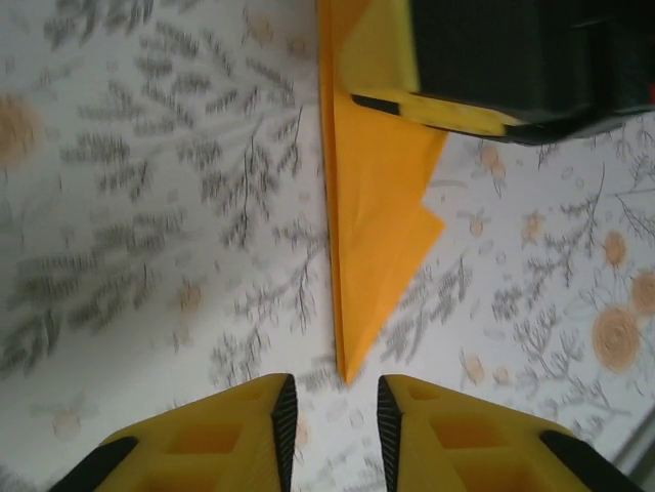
Give me the side offset to the orange paper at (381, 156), measured from the fingertips. (Unit: cm) Round it. Answer in JSON. Positive means left.
Answer: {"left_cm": -2}
How deep is the orange paper relative to the fingertips, in the gripper's pointing direction? (Unit: cm) Round it. Answer in JSON.
Answer: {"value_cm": 13}
Determine, in the wrist camera frame, whether the TCP must shift up or down to point straight at the orange paper. Answer in JSON.
Answer: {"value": "up"}
